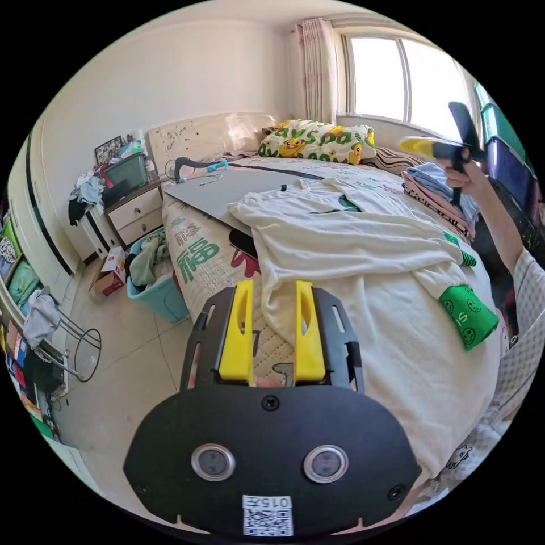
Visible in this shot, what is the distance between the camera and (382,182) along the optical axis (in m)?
0.770

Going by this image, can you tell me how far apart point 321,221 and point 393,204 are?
0.372 metres

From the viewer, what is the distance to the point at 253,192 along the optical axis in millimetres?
598

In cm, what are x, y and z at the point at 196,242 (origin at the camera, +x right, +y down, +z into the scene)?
(-21.4, -9.6, 40.1)

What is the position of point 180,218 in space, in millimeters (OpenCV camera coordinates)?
(-377, -236, 554)

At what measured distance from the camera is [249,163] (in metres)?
1.389

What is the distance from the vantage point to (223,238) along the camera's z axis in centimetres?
38.4

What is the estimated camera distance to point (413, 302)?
19.2 centimetres

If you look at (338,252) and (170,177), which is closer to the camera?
(338,252)

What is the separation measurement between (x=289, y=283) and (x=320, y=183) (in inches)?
23.76

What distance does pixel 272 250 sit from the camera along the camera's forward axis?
0.946ft

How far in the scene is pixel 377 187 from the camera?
694 mm

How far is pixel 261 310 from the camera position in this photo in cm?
22.6

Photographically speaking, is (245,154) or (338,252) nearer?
(338,252)

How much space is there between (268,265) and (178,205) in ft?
2.348

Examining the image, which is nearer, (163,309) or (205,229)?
(205,229)

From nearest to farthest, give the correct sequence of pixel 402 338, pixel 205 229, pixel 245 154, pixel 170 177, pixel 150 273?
pixel 402 338, pixel 205 229, pixel 150 273, pixel 170 177, pixel 245 154

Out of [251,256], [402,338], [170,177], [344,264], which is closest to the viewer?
[402,338]

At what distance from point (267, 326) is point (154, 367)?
0.952m

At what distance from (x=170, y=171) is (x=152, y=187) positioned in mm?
255

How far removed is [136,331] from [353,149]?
2.413 metres

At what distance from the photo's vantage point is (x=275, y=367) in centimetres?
17.8

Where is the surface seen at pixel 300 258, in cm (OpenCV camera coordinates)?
(4.5, -3.3, 27.2)
